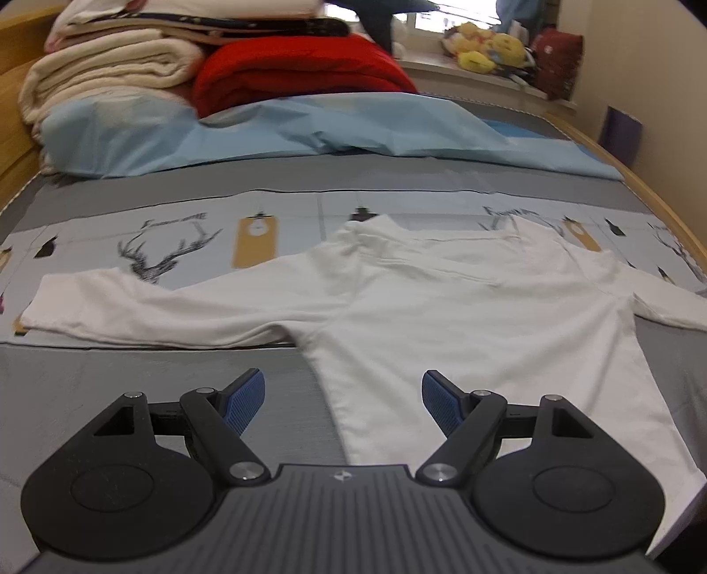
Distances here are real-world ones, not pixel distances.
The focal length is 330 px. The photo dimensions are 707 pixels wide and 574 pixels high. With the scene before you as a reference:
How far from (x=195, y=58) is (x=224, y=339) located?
0.733m

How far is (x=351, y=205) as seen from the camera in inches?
21.01

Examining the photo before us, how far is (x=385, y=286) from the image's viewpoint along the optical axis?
40.8 centimetres

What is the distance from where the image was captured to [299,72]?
0.618m

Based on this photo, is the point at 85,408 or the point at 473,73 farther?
the point at 473,73

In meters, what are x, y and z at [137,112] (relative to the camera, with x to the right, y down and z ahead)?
(-0.484, -0.426, 0.562)

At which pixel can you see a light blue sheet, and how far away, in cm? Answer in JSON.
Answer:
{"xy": [309, 127], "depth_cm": 65.5}

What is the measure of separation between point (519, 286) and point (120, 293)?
0.555 meters

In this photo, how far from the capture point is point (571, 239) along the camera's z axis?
516mm

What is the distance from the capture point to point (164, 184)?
582 mm

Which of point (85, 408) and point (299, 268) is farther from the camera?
point (299, 268)

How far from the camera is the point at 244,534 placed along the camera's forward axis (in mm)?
42

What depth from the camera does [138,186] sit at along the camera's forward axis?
0.581 m

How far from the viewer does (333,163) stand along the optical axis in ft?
2.124

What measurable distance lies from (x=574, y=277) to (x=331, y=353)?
0.401 m

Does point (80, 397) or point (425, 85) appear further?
point (425, 85)

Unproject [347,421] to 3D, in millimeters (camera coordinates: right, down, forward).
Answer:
(1, 115, 287)

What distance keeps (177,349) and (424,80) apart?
51.28 inches

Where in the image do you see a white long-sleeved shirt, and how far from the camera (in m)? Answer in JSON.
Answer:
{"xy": [464, 309], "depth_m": 0.386}

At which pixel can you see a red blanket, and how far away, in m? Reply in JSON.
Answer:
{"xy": [301, 71], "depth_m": 0.617}
